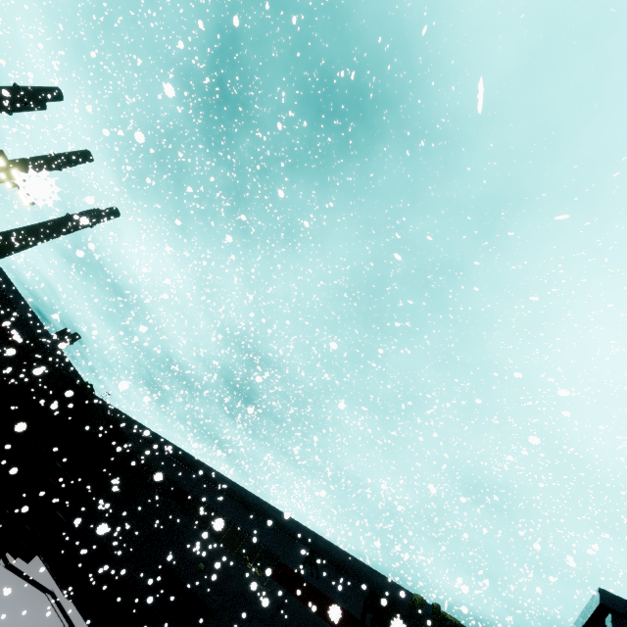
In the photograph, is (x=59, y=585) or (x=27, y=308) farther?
(x=27, y=308)

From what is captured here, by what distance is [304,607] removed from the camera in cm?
1811

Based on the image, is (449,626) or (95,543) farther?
(95,543)

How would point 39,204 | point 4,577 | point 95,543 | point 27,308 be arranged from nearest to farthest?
point 39,204
point 4,577
point 95,543
point 27,308

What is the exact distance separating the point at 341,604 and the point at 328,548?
2.84 metres

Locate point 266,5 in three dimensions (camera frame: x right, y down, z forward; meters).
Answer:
(-0.88, -5.81, 5.91)

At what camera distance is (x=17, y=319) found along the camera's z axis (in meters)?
32.0

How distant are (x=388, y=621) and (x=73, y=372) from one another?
38837mm

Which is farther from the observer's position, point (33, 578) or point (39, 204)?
point (33, 578)

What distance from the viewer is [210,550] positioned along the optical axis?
21.6 meters

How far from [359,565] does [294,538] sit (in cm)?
452

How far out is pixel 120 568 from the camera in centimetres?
2152

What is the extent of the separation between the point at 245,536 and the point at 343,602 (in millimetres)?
7734

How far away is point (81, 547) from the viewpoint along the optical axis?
23625mm

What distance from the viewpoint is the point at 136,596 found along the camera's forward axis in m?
20.1

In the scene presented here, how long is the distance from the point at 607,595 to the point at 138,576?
27.4m

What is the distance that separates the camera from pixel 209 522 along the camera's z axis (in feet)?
76.5

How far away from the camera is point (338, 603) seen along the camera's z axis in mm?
17984

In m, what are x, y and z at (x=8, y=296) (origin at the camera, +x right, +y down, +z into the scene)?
(-30.15, -1.69, 30.97)

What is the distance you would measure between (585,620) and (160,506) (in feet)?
93.0

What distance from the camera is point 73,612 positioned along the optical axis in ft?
62.1

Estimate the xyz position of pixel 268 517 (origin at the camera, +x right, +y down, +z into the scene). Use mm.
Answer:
(-3204, 14681, 22531)

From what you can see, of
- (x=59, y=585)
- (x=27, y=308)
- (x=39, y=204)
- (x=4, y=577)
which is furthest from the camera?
(x=27, y=308)
